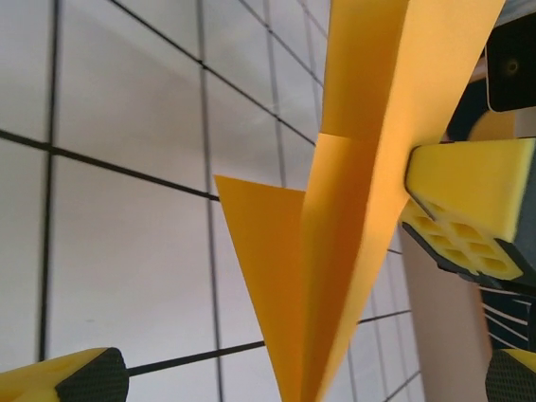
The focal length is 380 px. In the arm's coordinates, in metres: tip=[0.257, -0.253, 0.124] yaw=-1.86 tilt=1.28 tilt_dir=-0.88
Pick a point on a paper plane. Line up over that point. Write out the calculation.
Paper plane: pixel (327, 284)
Going straight down, the gripper lands at: (44, 381)
Error right in the picture ≈ 0.005 m
Error up in the picture ≈ 0.022 m
Picture right, in the arm's axes = (cos(yaw), sin(yaw)) = (cos(-1.86), sin(-1.86)) = (-0.285, -0.958)
Picture up, in the arm's axes = (-sin(yaw), cos(yaw)) = (0.958, -0.285)
Move = error right * picture right + error up * picture up = 0.005 * (-0.285, -0.958) + 0.022 * (0.958, -0.285) = (0.020, -0.011) m
New position = tip + move = (0.257, -0.253) + (0.020, -0.011) = (0.277, -0.264) m
Length of the move = sqrt(0.020^2 + (-0.011)^2) = 0.023 m
Lined up before moving (within 0.02 m)? 0.023 >= 0.02, so no
